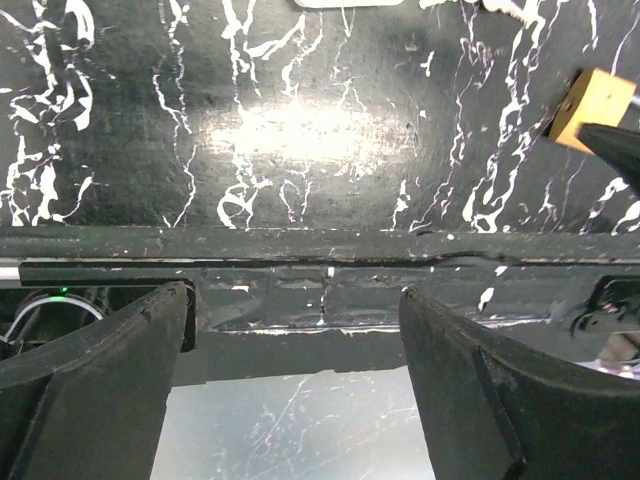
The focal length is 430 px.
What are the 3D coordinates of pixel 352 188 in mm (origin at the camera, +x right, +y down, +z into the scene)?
(25, -40, 341)

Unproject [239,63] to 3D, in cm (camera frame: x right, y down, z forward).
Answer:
(-5.2, -11.4, 27.8)

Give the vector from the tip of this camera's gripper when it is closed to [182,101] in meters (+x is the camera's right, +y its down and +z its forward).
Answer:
(-0.080, -0.110, 0.132)

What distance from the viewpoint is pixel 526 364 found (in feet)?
0.271

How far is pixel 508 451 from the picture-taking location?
0.076 meters

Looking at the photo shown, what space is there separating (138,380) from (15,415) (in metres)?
0.047

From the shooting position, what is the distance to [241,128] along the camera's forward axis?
29.8 cm

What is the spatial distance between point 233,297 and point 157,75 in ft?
0.599

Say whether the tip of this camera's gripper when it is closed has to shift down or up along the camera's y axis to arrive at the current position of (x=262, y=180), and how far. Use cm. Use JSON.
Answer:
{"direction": "up", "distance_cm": 6.3}

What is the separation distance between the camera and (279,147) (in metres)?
0.311

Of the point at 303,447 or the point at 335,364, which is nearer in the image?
the point at 335,364

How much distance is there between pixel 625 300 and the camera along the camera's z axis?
47.8 cm

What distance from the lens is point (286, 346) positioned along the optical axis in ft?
1.304

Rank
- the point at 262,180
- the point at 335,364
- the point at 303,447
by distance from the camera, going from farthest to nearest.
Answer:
1. the point at 303,447
2. the point at 335,364
3. the point at 262,180

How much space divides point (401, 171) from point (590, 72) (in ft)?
0.513

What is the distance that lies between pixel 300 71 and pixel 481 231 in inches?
8.43

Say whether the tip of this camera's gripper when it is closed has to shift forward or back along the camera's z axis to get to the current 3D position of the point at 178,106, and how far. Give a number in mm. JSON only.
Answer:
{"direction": "forward", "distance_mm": 132}

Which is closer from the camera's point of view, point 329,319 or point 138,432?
point 138,432

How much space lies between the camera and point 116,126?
10.91 inches

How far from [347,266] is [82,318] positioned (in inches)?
8.36

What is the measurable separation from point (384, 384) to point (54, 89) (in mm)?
390

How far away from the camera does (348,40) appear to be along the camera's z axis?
11.37 inches

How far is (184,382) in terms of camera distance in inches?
15.28

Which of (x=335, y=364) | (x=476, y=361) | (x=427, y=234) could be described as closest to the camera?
(x=476, y=361)

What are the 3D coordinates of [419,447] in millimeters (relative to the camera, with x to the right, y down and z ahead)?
(120, 250, 523)

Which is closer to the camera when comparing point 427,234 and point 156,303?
point 156,303

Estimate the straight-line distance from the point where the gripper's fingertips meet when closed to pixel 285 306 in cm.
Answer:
23.6
